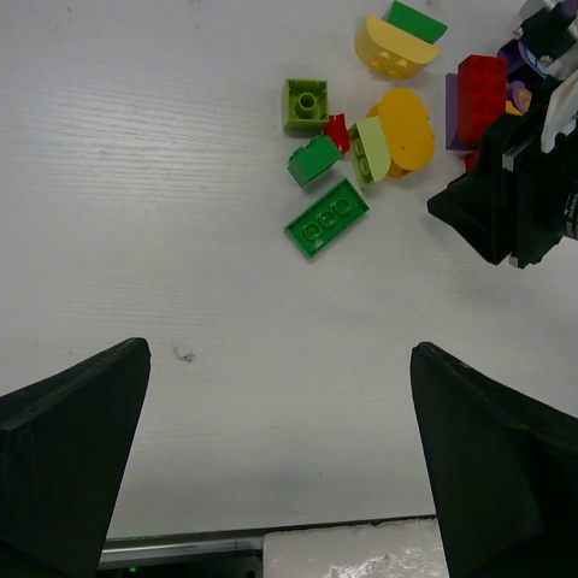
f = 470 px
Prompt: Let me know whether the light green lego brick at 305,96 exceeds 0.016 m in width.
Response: yes

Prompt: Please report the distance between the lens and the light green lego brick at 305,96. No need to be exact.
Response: Close to 0.35 m.

